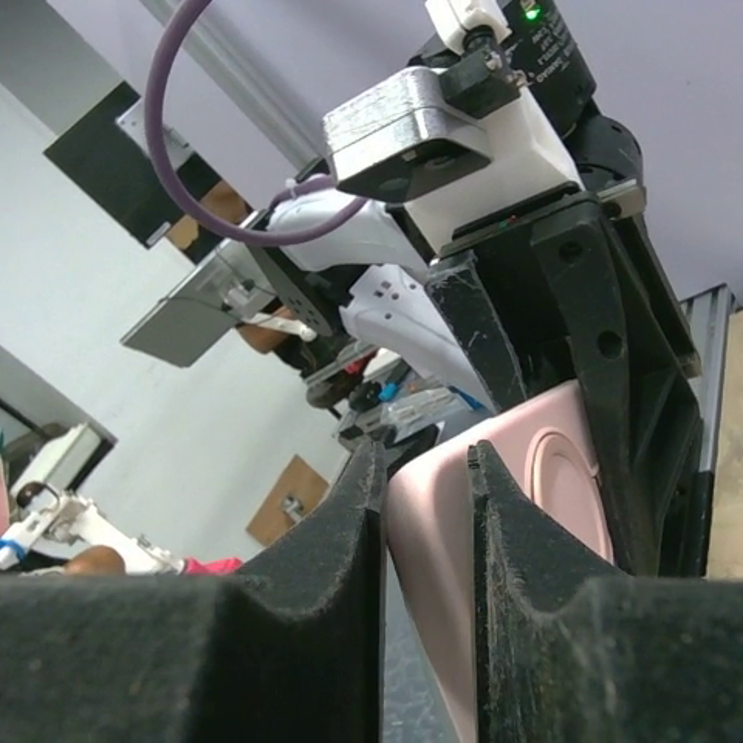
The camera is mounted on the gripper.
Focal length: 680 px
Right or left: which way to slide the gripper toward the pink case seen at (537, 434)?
right

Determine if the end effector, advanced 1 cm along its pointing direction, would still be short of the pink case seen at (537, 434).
yes

